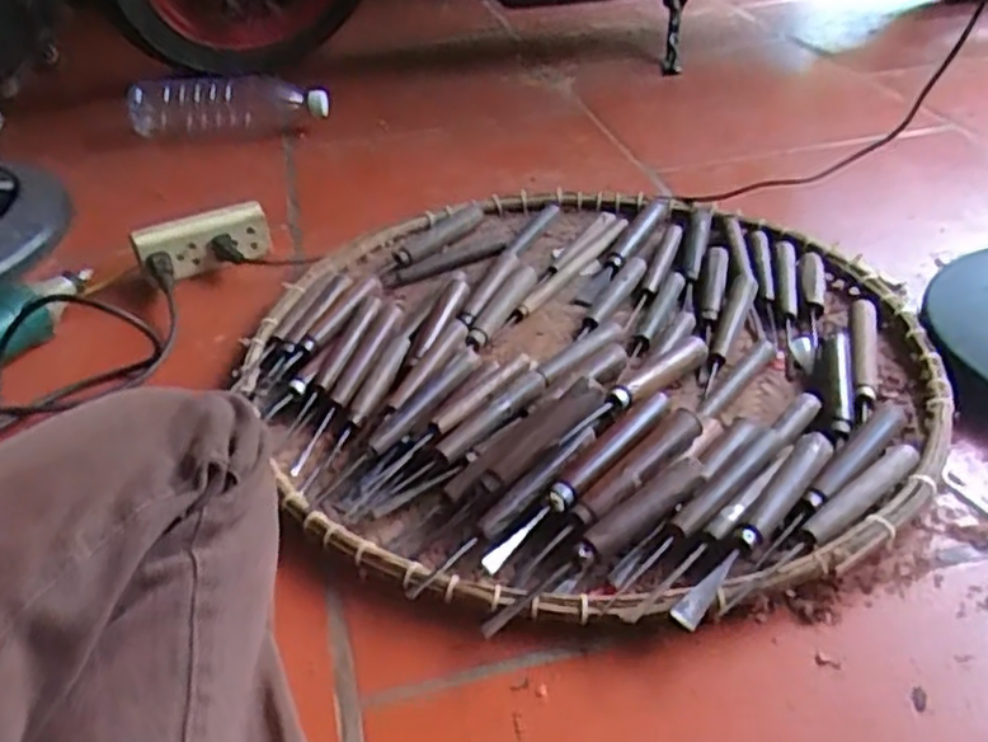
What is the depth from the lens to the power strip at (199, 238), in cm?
84.5
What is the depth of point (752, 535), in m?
0.500
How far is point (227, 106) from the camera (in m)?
1.109
